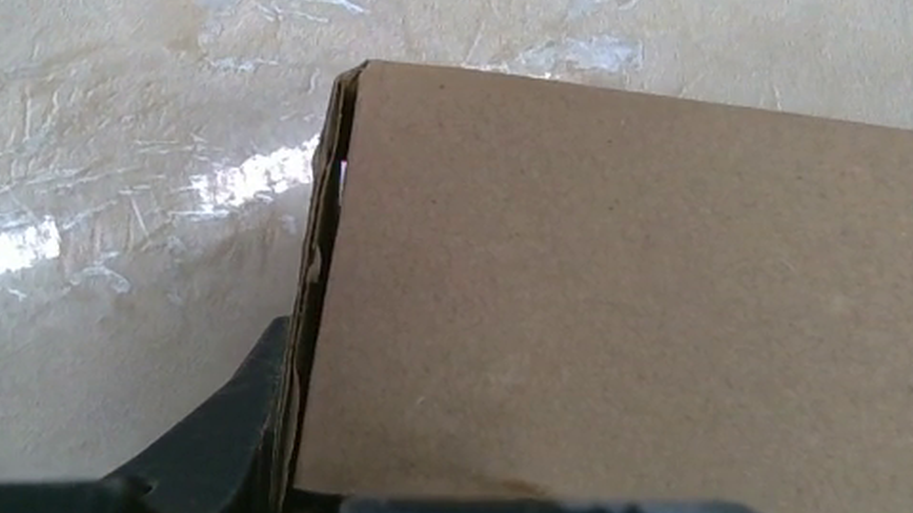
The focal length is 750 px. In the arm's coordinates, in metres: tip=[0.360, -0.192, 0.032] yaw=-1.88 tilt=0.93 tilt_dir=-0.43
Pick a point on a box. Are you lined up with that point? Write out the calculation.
Box: pixel (578, 290)
Where the gripper would land, going straight down: (318, 342)
Error right in the image ≈ 0.018 m
Error up in the image ≈ 0.011 m
Image right, in the arm's axes = (cos(yaw), sin(yaw)) = (cos(-1.88), sin(-1.88)) = (-0.304, -0.953)
Image up, in the arm's axes = (-sin(yaw), cos(yaw)) = (0.953, -0.304)
Move = error right · image right + error up · image up = 0.018 · (-0.304, -0.953) + 0.011 · (0.953, -0.304) = (0.005, -0.020) m
Target = tip + move = (0.360, -0.192) + (0.005, -0.020) = (0.365, -0.212) m
Length of the move = √(0.005² + (-0.020)²) = 0.021 m
Lined up (within 0.02 m)? 0.021 ≥ 0.02, so no
